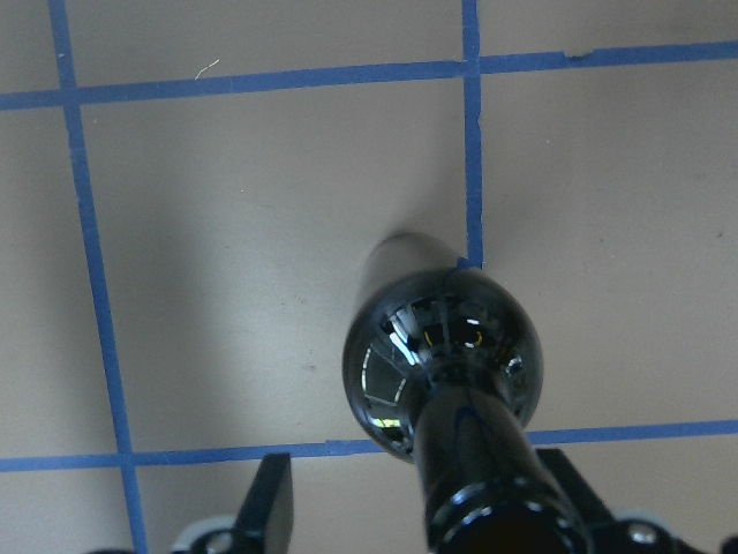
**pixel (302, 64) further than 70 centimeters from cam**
No

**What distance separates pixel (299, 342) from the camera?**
Approx. 34.9 centimeters

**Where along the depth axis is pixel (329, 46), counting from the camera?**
Approx. 31.3 centimeters

